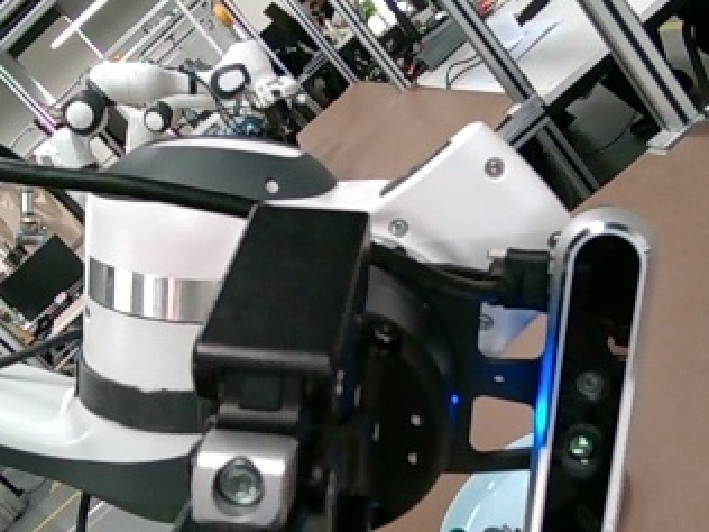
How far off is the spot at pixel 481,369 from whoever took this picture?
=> about 25.4 centimetres
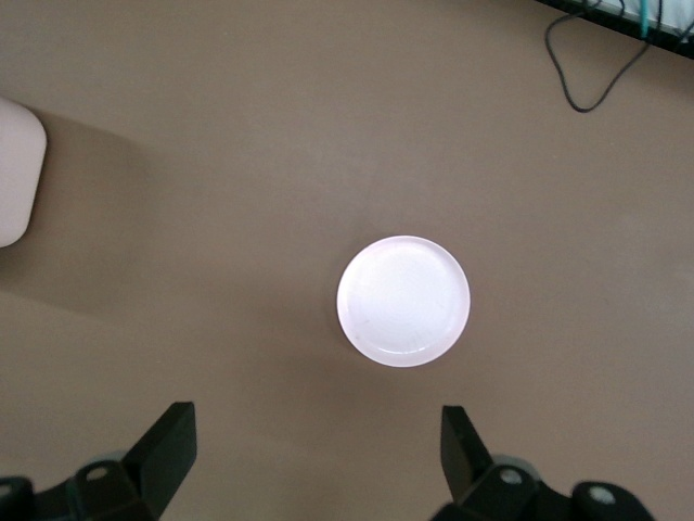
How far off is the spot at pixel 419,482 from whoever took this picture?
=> about 62.7 centimetres
